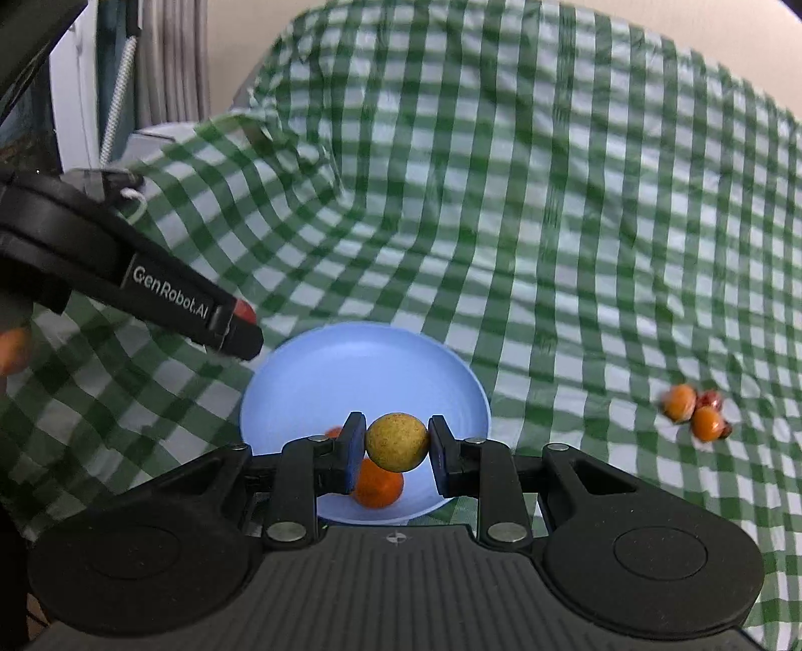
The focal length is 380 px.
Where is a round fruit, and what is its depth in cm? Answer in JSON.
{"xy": [396, 439], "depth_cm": 12.9}
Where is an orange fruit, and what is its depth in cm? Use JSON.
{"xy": [380, 486], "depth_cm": 23.9}
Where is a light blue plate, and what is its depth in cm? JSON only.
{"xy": [374, 369], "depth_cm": 34.8}
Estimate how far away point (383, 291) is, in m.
0.451
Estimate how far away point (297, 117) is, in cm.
55.7
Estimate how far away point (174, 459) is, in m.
0.248
